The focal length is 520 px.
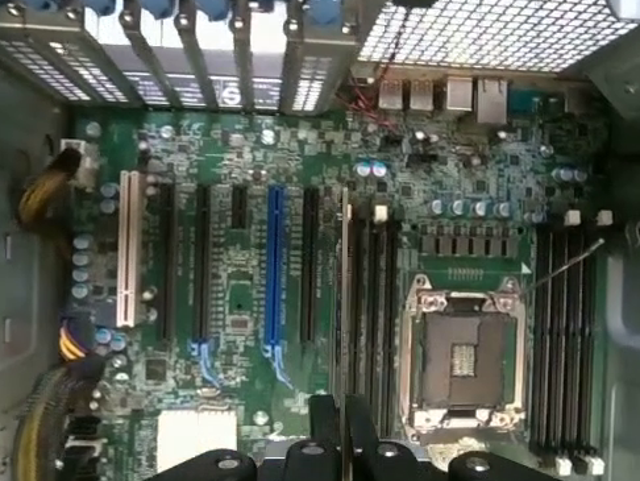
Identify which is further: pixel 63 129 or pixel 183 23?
pixel 63 129

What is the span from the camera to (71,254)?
0.941 feet

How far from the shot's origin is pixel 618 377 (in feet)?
1.04

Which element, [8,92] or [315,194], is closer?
[8,92]

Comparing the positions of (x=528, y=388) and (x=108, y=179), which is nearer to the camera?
(x=108, y=179)

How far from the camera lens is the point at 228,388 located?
0.986ft

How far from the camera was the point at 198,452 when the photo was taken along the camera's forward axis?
0.955ft

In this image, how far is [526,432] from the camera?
32.0 centimetres

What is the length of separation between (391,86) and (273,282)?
0.427 ft

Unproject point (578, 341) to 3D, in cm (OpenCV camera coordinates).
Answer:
(16.0, 6.3, 32.3)

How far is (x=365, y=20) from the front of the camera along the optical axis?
0.22 meters

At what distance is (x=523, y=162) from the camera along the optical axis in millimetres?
324

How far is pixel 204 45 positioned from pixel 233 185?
103 mm

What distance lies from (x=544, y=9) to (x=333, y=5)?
0.293 ft

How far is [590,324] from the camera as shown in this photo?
0.32 meters

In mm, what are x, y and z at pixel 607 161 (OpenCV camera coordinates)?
(179, -49, 328)

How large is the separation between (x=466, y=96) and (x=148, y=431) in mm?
263

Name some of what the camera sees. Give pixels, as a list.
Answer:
- ram (343, 298)
